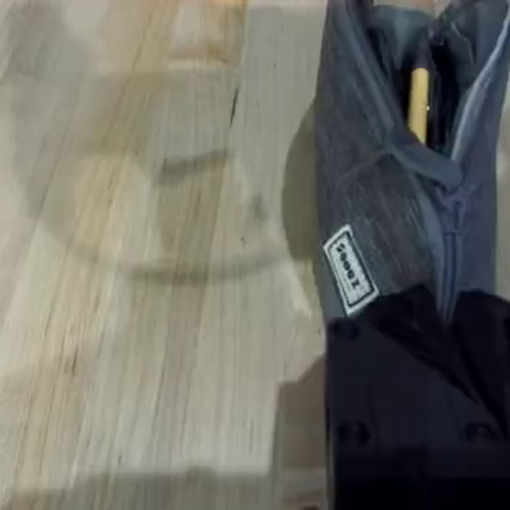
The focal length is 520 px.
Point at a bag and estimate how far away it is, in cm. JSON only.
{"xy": [407, 191], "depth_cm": 19.1}
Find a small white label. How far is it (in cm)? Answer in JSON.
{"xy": [359, 291], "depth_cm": 23.0}
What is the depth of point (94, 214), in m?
0.274
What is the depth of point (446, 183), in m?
0.188
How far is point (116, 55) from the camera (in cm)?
32.5
